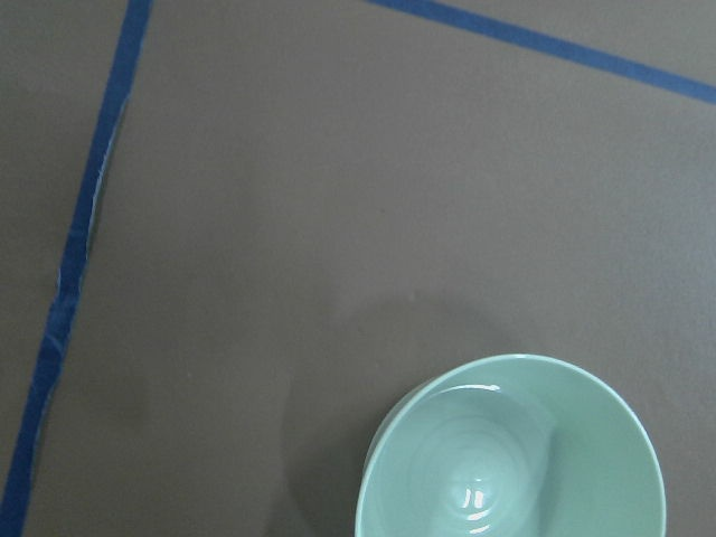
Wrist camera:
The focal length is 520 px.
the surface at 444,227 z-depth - 9 in
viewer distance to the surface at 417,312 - 9 in
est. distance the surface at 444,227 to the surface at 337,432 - 4 in
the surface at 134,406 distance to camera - 8 in
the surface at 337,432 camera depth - 9 in
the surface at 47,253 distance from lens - 8 in
